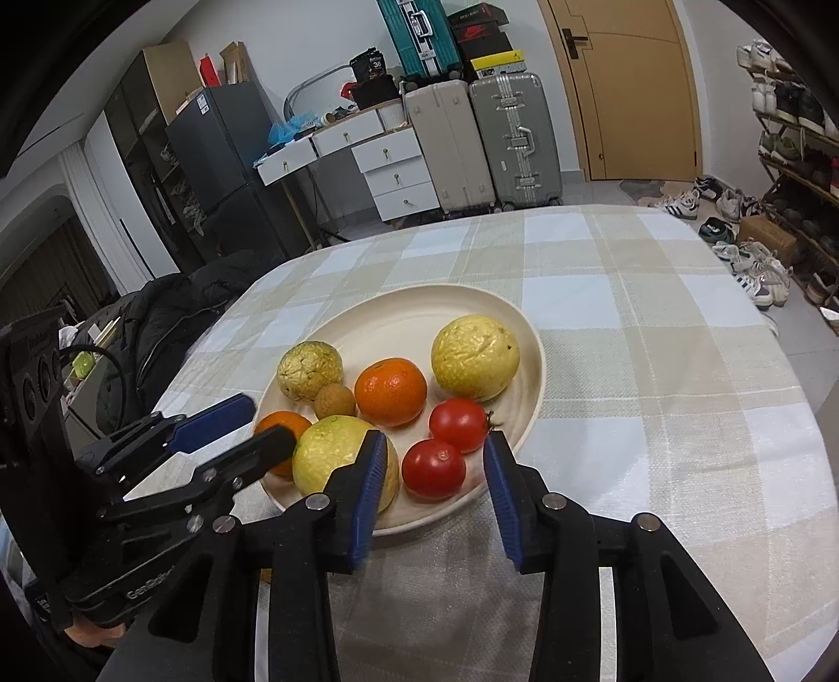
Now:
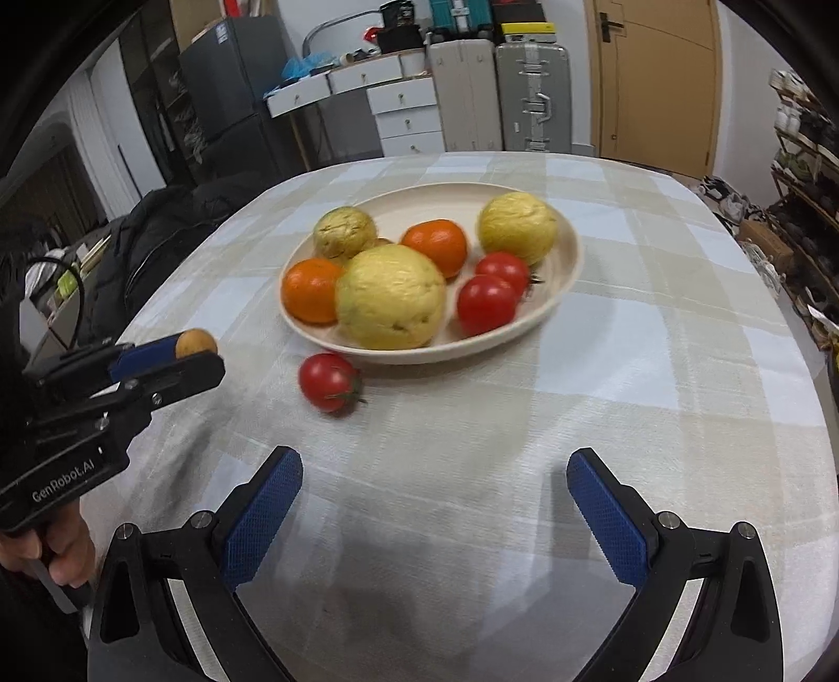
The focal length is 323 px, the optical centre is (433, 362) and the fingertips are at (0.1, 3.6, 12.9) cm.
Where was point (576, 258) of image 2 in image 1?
[541, 380]
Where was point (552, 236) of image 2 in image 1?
[513, 365]
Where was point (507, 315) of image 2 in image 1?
[455, 483]
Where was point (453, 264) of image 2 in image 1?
[409, 411]
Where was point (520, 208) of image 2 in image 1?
[471, 344]
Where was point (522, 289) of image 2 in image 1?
[477, 440]
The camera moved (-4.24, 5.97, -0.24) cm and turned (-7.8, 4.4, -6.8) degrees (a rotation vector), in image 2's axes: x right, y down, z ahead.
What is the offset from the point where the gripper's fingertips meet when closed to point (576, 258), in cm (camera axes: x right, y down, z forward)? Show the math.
Same point in image 1: (541, 380)
Lens distortion: too large to triangulate
Depth by eye ≈ 16.7 cm
Right of the camera ≈ 8.3 cm
Down from the camera ≈ -6.0 cm
Offset = (right, down, depth) - fingertips = (8.3, -6.0, 16.7) - (0.1, 3.6, 12.9) = (8.2, -9.6, 3.8) cm
Between the fingers? no
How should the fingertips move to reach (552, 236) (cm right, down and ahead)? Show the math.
Same point in image 1: (513, 365)
Lens distortion: too large to triangulate
Depth by eye ≈ 17.7 cm
Right of the camera ≈ 7.3 cm
Down from the camera ≈ -7.7 cm
Offset = (right, down, depth) - fingertips = (7.3, -7.7, 17.7) - (0.1, 3.6, 12.9) = (7.2, -11.3, 4.8) cm
Between the fingers? no
